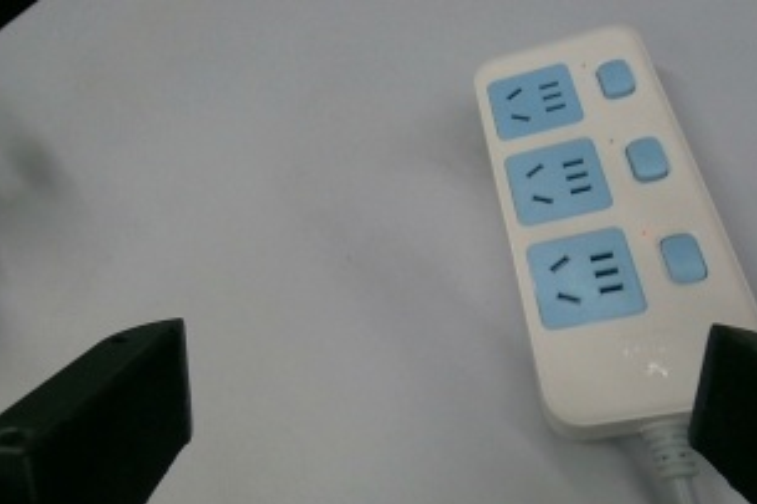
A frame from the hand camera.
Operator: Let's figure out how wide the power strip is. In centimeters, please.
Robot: 7.0
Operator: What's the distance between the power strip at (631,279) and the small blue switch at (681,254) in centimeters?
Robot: 1.8
